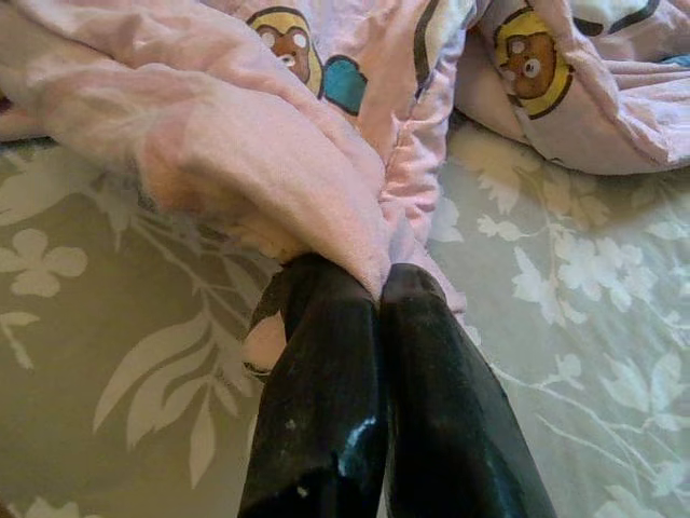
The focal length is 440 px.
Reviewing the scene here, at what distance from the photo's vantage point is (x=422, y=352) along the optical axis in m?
0.06

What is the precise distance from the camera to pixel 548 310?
0.31 meters

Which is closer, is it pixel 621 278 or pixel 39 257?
pixel 39 257

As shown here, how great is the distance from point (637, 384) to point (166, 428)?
1.028 ft

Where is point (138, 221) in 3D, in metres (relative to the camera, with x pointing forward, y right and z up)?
(0.266, -0.125, 0.021)

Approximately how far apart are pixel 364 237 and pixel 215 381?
202 millimetres

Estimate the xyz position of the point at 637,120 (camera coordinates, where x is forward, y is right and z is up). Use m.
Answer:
(0.316, 0.221, 0.100)

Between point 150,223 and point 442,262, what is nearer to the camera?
point 150,223

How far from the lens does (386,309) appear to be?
71mm

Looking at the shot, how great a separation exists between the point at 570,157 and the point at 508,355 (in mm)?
166

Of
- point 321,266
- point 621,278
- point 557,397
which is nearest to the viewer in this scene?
point 321,266

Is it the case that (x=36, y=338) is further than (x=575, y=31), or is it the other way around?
(x=575, y=31)

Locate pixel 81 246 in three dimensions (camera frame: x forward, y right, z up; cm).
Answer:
(25.5, -15.4, 0.5)

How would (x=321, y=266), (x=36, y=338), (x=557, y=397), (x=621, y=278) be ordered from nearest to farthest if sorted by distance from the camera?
(x=321, y=266), (x=36, y=338), (x=557, y=397), (x=621, y=278)

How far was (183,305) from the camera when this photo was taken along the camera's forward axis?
0.848ft

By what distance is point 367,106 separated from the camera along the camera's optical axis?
276 mm

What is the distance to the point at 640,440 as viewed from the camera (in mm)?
287

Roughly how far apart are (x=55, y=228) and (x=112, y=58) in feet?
0.45

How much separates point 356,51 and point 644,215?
27.1 centimetres

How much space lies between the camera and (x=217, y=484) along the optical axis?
0.24 m

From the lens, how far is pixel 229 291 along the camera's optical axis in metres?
0.27

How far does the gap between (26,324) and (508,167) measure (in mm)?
343

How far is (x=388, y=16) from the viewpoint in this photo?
11.10 inches
